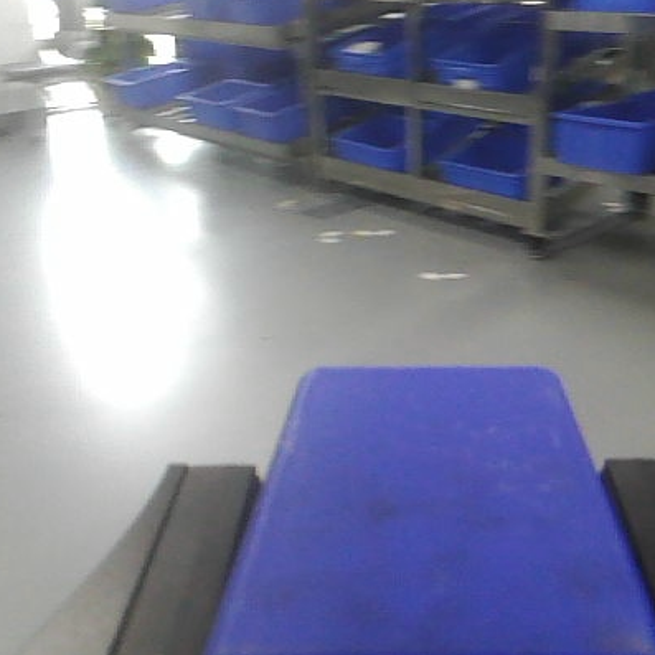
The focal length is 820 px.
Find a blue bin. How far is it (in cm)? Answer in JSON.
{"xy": [589, 139], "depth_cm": 228.7}
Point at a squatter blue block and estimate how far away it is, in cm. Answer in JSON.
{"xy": [436, 568], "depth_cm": 9.0}
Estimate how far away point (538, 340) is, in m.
2.270
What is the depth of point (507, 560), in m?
0.092
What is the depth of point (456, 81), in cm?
251.0
